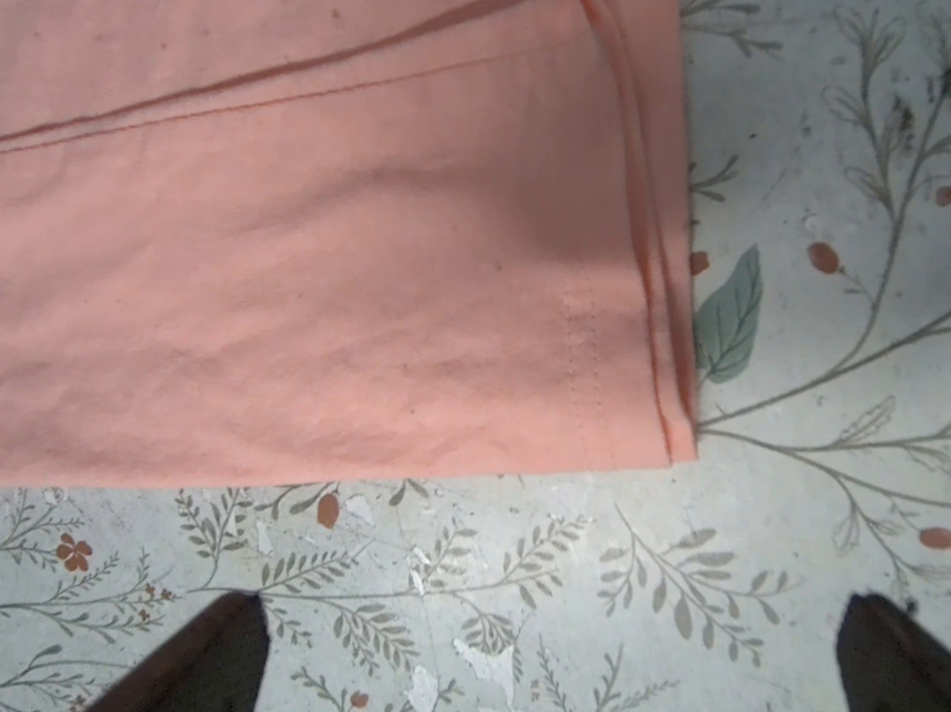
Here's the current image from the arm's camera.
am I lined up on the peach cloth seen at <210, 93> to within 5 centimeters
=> no
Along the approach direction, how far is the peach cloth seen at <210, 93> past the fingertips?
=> 4.4 inches
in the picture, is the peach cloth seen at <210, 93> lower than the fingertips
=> no
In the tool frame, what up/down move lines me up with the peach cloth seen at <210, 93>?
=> up 2.3 inches
